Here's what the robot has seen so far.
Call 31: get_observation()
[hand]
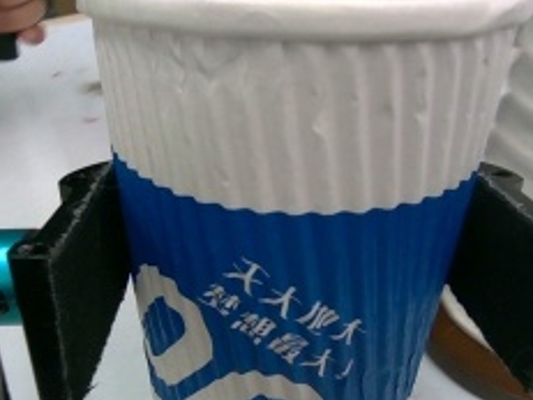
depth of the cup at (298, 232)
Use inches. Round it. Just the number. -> 3
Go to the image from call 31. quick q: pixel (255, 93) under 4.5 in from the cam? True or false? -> True
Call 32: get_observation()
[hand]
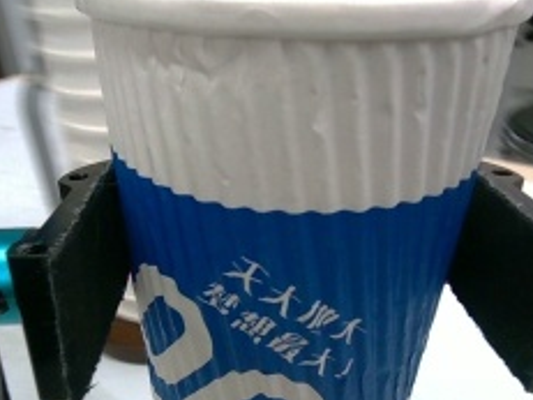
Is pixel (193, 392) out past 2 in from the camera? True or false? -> True
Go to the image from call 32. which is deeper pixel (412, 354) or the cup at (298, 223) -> pixel (412, 354)
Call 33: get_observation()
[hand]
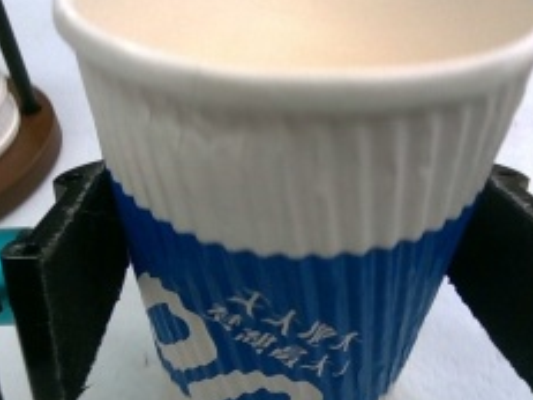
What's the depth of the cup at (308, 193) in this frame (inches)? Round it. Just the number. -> 2
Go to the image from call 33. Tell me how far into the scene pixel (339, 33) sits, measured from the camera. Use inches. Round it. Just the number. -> 4
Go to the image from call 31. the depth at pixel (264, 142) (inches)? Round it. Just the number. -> 3
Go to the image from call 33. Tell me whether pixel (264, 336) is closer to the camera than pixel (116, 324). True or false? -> True
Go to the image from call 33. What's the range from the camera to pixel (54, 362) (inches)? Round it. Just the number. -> 3
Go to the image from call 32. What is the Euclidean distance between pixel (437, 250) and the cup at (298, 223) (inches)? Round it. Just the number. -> 1
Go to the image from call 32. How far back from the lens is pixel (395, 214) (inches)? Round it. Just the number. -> 3
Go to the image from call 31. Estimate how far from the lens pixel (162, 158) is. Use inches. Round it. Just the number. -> 3
